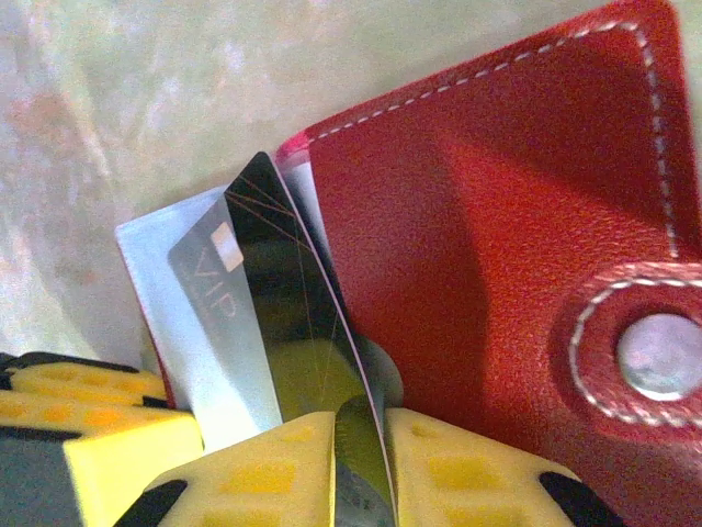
> How far from the camera would you say the dark card at (269, 286) is?
Options: 10.7 cm | 21.5 cm | 87.7 cm | 43.4 cm
10.7 cm
> Which of the surface at (221, 114) and the surface at (312, 304) is the camera farther from?
Options: the surface at (312, 304) | the surface at (221, 114)
the surface at (221, 114)
> quick check: the surface at (404, 369) or the surface at (597, 168) closer to cam?
Options: the surface at (597, 168) | the surface at (404, 369)
the surface at (597, 168)
> Could you work out the distance between the dark card at (269, 286) and the surface at (336, 227)? (in centimetres)
2.5 cm
> Which is further into the scene, the surface at (241, 303) or the surface at (336, 227)?
Options: the surface at (336, 227) | the surface at (241, 303)
the surface at (241, 303)
> What's the camera's distance to the surface at (316, 66)?
Options: 18.9 cm | 10.4 cm
10.4 cm
